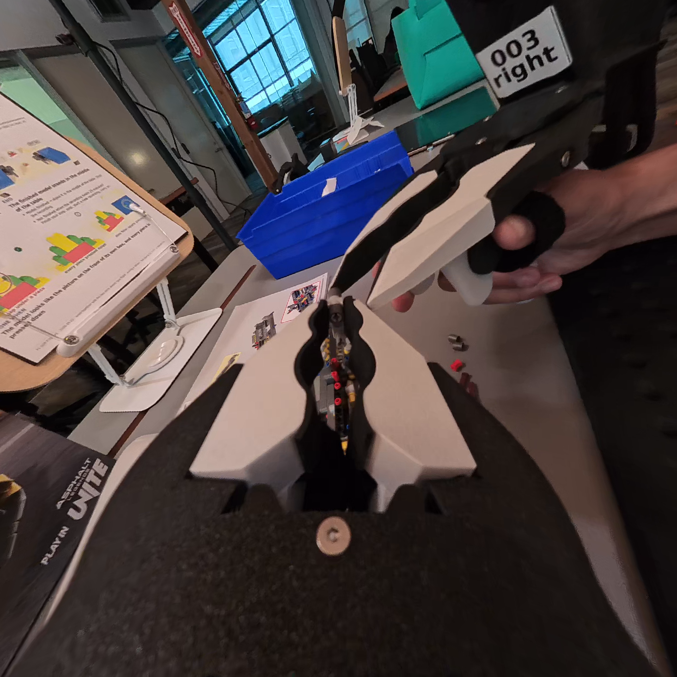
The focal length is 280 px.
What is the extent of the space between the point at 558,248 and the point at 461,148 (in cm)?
9.2

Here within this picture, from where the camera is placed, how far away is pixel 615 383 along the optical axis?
0.555ft

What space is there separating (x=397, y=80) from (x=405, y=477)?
10.430 ft

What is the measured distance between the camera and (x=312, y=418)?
0.254ft

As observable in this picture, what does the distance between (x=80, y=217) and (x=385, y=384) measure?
1.680ft

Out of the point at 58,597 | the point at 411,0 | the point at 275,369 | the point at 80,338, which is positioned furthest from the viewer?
the point at 411,0

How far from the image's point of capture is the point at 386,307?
34.1 centimetres

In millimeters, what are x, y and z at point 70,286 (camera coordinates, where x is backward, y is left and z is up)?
(-355, 335, 66)

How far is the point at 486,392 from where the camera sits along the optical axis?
219 millimetres

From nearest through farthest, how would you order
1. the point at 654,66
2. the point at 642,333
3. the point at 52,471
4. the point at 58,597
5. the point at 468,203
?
the point at 468,203 → the point at 642,333 → the point at 58,597 → the point at 52,471 → the point at 654,66

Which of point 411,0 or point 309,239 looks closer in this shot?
point 309,239

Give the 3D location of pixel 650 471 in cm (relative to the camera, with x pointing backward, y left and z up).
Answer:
(-13.8, -15.2, -6.5)

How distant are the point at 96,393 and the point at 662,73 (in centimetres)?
437.3

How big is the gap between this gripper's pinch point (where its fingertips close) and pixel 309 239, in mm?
351

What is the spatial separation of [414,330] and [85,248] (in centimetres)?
44.2

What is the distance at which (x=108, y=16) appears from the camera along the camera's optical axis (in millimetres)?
3599

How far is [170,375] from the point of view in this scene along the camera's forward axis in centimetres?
45.1

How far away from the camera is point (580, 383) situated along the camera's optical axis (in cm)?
18.8

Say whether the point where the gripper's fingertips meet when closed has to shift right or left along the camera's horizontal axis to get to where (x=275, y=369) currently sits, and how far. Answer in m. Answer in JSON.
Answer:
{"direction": "left", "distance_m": 0.021}

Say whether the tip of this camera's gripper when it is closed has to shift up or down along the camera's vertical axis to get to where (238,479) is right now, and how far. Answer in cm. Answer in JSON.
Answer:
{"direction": "down", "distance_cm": 4.6}

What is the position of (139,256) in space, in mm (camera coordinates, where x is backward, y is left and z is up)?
(-419, 294, 121)

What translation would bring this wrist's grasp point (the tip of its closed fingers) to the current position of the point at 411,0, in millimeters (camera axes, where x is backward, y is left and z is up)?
(-898, -271, 1237)

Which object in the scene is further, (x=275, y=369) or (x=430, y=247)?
(x=430, y=247)

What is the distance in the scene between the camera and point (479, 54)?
0.156 m

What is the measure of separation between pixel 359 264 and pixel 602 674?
0.482 ft

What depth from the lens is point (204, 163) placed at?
479.4 centimetres

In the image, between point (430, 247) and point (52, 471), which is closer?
point (430, 247)
